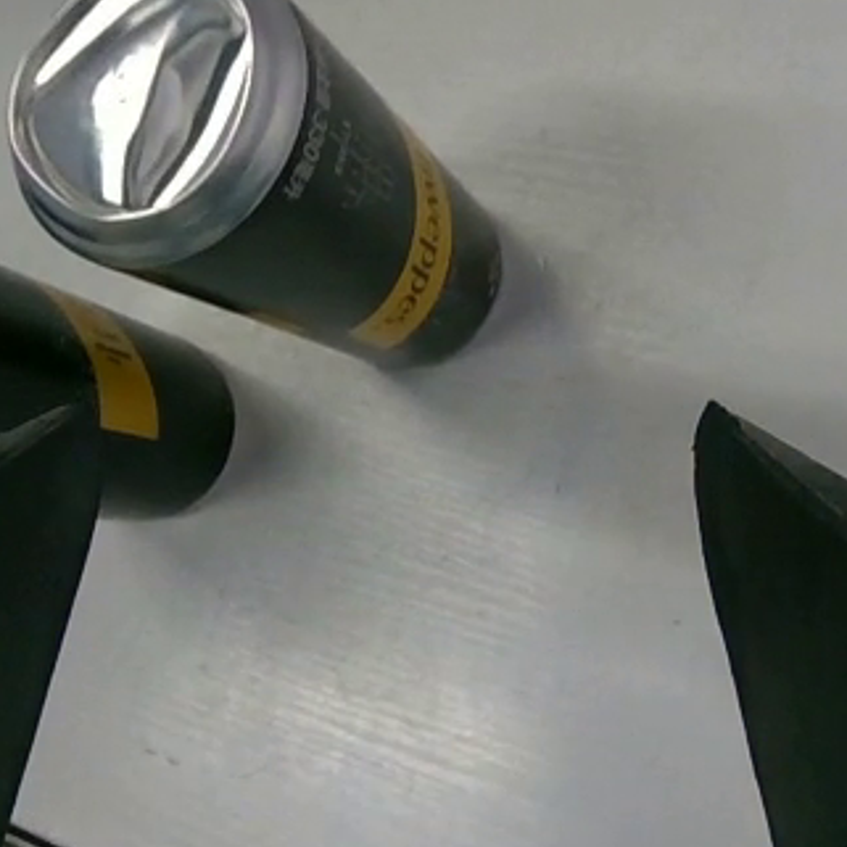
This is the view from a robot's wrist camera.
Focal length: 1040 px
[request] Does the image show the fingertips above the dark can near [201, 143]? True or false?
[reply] False.
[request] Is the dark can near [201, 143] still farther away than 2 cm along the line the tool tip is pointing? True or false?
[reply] true
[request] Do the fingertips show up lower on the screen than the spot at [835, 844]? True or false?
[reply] False.
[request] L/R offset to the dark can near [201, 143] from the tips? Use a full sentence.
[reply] Measured left/right from the fingertips, the dark can near [201, 143] sits 3.1 cm left.
